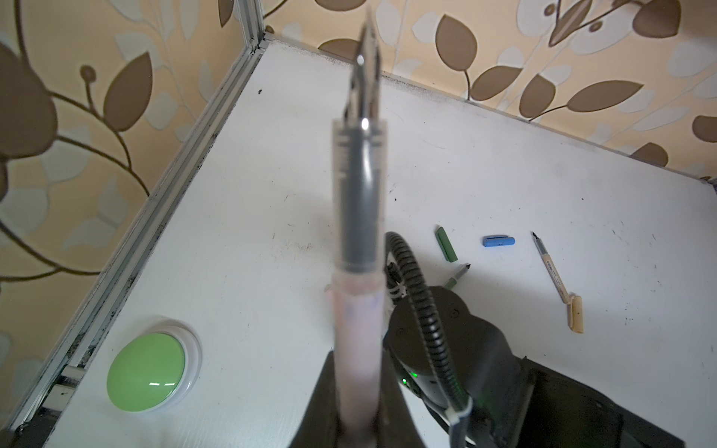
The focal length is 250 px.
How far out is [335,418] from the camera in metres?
0.065

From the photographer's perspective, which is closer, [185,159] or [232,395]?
[232,395]

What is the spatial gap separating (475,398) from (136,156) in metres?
0.494

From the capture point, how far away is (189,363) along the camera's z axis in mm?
290

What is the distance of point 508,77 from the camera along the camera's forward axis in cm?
54.3

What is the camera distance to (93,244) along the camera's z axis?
340mm

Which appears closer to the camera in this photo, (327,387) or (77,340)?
(327,387)

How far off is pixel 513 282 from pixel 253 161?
1.579 ft

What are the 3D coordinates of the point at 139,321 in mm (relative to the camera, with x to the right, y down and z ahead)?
(-275, 115, 314)

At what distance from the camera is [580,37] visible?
0.460m

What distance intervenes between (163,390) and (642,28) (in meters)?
0.866

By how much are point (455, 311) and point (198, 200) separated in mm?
388

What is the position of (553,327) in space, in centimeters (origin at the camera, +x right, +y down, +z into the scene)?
(31.8, 15.8, 40.5)

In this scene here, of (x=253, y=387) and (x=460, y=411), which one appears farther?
(x=253, y=387)

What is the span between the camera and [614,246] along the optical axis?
489 millimetres

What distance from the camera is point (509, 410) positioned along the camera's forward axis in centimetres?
16.3

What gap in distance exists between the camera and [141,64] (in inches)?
13.49
